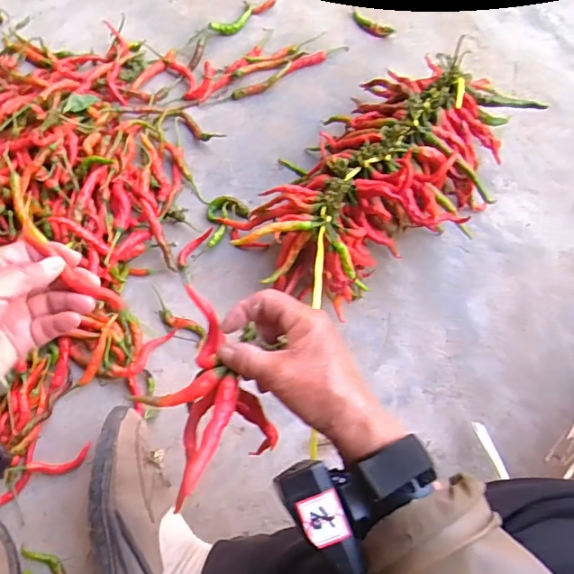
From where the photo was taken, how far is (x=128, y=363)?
0.56 metres

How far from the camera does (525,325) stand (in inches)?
23.41

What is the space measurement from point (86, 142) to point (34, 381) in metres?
0.28

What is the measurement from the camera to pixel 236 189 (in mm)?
649

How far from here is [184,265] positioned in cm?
60.8

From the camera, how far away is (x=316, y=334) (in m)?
0.33

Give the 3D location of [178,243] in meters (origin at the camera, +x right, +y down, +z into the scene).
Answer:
(-0.133, -0.053, 0.621)

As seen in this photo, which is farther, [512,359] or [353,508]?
[512,359]

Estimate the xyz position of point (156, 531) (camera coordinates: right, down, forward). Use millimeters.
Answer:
(-119, 222, 457)

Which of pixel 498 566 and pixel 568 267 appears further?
pixel 568 267

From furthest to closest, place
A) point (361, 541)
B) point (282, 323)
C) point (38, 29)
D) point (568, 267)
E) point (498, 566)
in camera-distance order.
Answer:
point (38, 29) > point (568, 267) > point (282, 323) > point (361, 541) > point (498, 566)

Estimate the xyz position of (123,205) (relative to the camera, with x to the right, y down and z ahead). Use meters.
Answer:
(-0.194, -0.096, 0.599)

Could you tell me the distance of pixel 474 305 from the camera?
1.972 feet

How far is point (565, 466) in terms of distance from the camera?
0.47m

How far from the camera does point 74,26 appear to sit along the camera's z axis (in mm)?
735

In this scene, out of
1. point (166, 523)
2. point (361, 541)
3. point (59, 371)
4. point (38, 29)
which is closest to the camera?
point (361, 541)

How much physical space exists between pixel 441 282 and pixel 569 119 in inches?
12.28

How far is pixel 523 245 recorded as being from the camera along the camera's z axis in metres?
0.62

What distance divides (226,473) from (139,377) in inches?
5.63

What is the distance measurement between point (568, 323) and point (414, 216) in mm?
239

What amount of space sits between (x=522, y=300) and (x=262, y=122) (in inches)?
15.78

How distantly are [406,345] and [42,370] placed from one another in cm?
40.9

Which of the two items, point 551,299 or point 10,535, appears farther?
point 551,299
